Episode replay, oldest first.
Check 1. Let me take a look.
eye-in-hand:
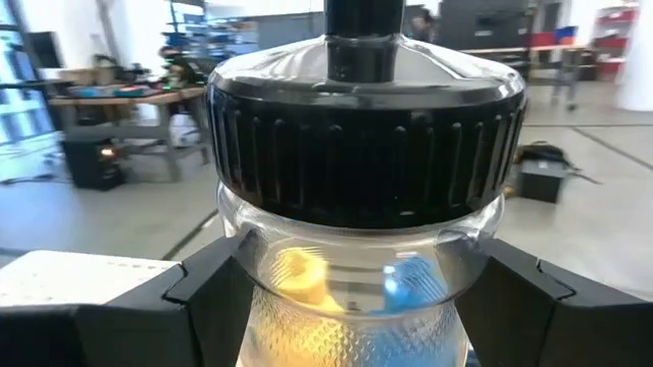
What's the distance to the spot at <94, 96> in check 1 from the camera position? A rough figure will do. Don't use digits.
Three thousand one hundred thirty-seven millimetres
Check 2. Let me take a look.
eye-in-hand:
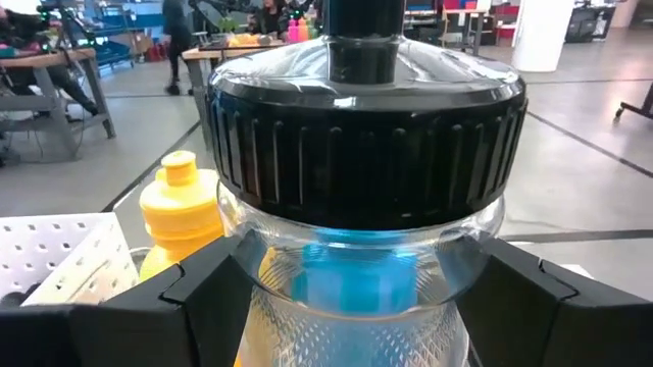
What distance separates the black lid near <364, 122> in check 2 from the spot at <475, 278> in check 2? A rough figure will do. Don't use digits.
Forty-nine millimetres
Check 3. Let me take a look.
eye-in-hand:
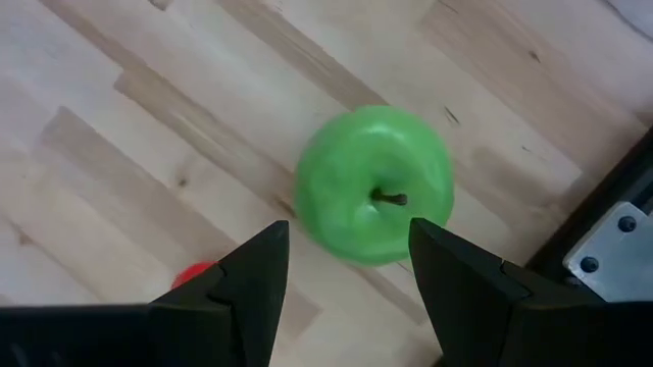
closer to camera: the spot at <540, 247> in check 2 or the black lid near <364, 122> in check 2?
The black lid near <364, 122> in check 2
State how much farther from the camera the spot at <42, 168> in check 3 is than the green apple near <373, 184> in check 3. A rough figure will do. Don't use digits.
Seventy-nine millimetres
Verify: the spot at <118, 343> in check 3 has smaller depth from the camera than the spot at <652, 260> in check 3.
Yes
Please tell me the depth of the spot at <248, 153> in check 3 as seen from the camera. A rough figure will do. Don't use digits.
Two hundred thirteen millimetres
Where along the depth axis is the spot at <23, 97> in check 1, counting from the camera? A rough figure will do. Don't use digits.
Four thousand one hundred seven millimetres
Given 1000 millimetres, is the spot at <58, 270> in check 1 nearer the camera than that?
Yes
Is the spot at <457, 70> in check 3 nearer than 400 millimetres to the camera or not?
Yes
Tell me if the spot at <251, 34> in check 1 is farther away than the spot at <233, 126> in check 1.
Yes
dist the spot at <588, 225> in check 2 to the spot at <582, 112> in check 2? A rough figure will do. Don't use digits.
Two thousand three hundred forty-two millimetres
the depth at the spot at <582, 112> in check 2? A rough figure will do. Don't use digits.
Three thousand five hundred fifty-one millimetres
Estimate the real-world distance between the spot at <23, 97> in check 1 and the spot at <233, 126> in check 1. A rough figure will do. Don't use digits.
Five thousand six hundred thirteen millimetres
